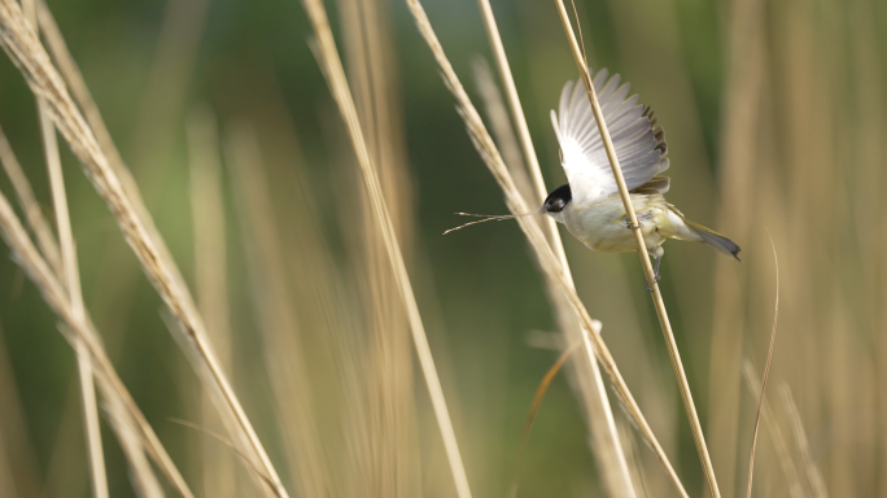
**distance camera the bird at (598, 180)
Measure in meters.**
0.447

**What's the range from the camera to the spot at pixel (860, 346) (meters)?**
0.585

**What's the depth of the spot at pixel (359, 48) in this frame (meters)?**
0.402

